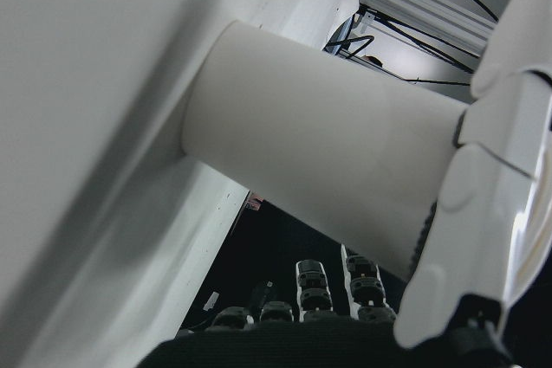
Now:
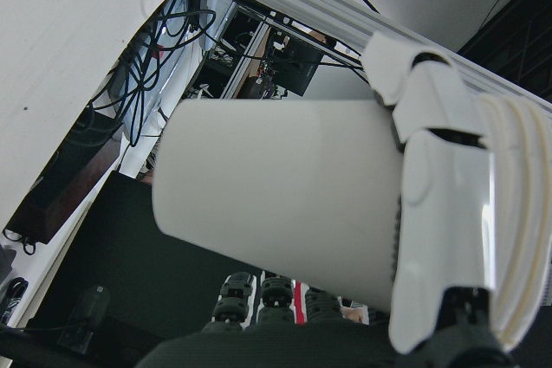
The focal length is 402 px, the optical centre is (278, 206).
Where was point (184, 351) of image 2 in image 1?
on the gripper
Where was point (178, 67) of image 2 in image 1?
hidden
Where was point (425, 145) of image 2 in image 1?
moved
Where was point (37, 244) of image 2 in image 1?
hidden
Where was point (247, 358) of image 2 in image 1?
on the gripper
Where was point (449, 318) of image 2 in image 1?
on the gripper
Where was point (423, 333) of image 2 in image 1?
on the gripper
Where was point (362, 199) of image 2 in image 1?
out of view
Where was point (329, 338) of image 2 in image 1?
on the gripper
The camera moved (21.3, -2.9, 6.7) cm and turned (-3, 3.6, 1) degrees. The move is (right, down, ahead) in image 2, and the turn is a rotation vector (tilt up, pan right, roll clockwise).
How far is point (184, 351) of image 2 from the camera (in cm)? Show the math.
Same point in image 1: it moves with the camera, so can't triangulate
Depth by eye ≈ 8.8 cm
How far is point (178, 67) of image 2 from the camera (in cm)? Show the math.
Same point in image 1: hidden, so can't triangulate
Depth by eye ≈ 105.6 cm
